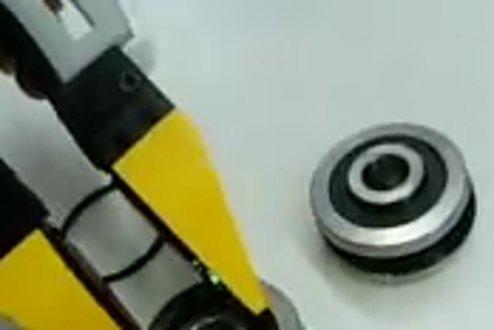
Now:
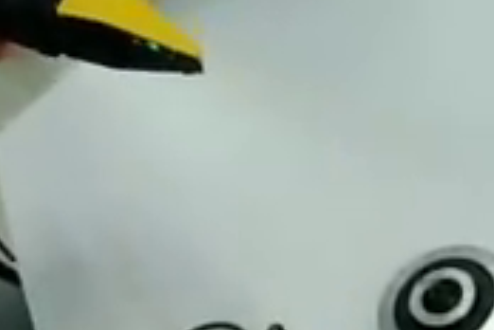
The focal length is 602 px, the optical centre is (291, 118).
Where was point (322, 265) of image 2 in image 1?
[260, 133]
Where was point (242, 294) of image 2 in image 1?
hidden
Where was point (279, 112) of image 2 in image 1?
out of view
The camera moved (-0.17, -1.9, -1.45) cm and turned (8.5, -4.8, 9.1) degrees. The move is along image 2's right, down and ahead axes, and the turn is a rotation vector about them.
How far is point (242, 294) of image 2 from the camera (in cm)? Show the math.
In image 1: hidden, so can't triangulate
Estimated depth ≈ 23.0 cm
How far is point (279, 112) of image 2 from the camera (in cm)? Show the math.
In image 1: out of view, so can't triangulate
Estimated depth ≈ 32.2 cm
